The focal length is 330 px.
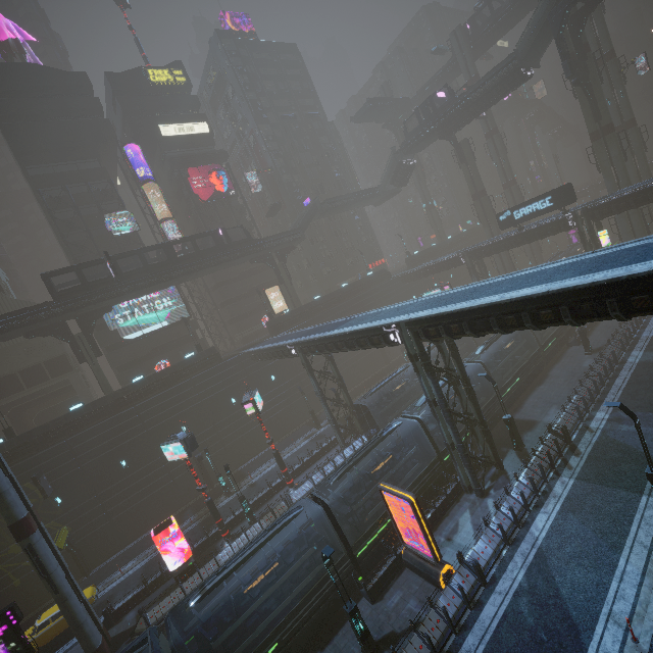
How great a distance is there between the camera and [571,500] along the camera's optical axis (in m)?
17.0

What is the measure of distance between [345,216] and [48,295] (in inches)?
2734

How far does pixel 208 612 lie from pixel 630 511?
20163mm

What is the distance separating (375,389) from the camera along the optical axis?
29.4m

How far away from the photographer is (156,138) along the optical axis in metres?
48.5

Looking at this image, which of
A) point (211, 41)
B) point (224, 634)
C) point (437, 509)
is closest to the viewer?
point (224, 634)

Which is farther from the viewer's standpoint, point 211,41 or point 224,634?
point 211,41

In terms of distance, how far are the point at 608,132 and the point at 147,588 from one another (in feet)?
205

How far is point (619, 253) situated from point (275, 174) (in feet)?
184

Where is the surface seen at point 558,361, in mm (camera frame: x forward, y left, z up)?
(30828, -21917, -3324)

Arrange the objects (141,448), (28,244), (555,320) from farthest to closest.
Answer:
(28,244)
(141,448)
(555,320)

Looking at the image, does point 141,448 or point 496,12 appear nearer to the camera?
point 141,448

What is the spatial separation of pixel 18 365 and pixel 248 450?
30.5m

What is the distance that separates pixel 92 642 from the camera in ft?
63.0

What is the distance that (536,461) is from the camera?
1955 cm

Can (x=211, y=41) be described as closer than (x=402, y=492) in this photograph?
No

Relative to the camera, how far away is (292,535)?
17.8m

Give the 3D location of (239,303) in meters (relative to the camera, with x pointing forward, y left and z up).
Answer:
(51.91, 13.87, 3.65)

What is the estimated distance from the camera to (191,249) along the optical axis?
44.1 meters

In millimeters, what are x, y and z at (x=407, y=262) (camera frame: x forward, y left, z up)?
(60906, -15131, 11896)

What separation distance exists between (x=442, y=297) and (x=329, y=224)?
4808cm

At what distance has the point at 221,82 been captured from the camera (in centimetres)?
6166

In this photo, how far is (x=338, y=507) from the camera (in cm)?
1903
